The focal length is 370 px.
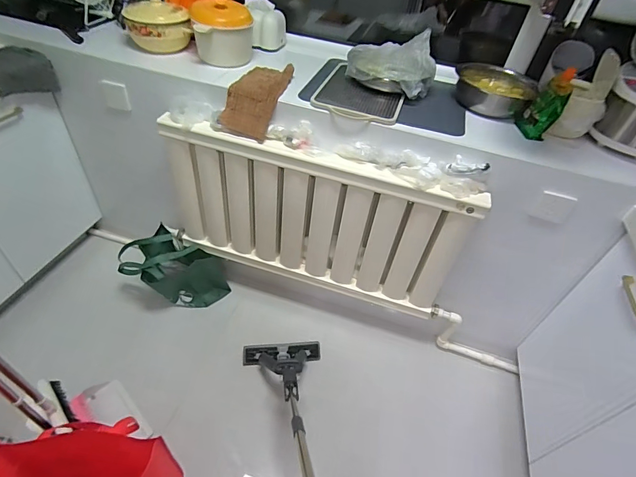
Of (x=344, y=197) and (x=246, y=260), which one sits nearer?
(x=344, y=197)

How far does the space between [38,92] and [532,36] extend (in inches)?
61.39

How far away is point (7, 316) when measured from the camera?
4.553 ft

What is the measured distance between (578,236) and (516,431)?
696mm

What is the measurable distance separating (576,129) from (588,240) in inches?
12.47

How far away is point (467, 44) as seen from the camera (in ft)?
4.48

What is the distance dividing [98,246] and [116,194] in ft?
0.81

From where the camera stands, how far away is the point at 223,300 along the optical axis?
1.55 meters

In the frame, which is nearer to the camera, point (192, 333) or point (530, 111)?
point (530, 111)

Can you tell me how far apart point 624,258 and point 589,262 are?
0.471 ft

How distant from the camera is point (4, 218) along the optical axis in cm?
128.7

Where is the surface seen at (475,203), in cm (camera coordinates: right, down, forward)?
(41.6, -9.2, 97.5)

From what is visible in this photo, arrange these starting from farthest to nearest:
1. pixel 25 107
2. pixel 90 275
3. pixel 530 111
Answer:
1. pixel 90 275
2. pixel 25 107
3. pixel 530 111

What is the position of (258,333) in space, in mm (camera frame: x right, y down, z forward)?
(-254, 402, 1570)

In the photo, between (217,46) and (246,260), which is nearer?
(217,46)

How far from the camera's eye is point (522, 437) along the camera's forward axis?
1.24 meters

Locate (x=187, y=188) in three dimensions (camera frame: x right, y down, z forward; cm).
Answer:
(-45.5, -17.5, 129.6)

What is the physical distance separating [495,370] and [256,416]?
0.91 meters

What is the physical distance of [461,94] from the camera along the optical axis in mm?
1125

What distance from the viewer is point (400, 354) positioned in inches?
61.41

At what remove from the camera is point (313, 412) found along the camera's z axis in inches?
52.22

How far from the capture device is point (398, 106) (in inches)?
41.80

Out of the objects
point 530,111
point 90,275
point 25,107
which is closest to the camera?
point 530,111
